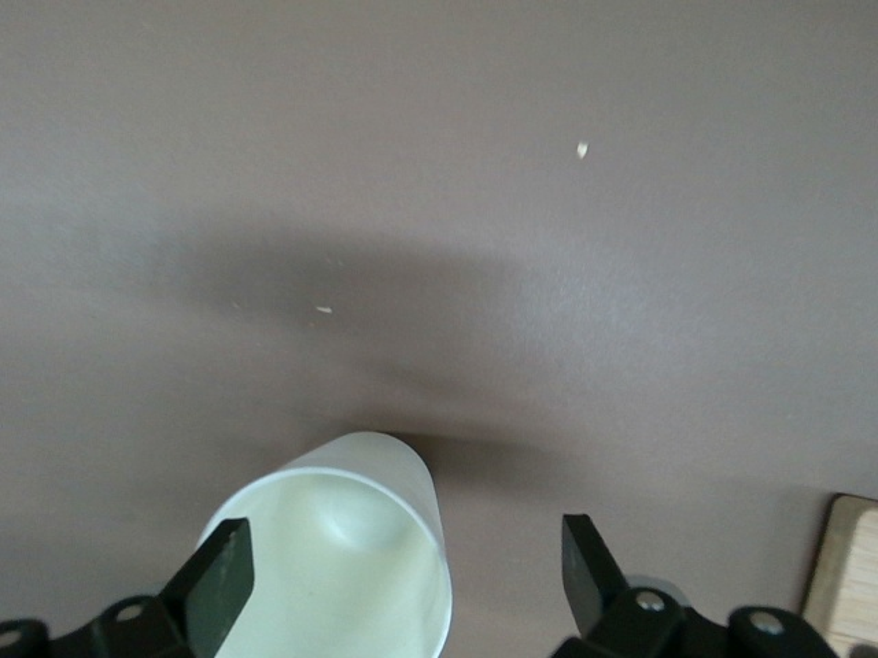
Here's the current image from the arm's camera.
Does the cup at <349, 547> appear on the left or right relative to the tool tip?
Should be left.

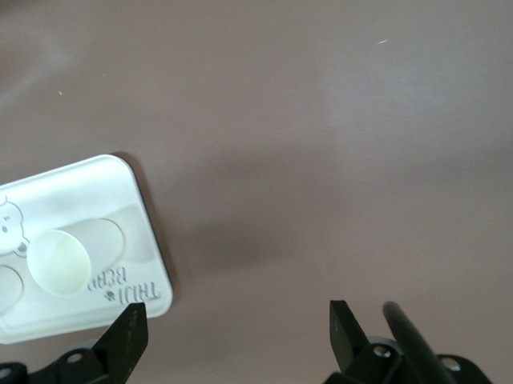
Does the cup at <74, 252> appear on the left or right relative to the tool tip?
Should be left.

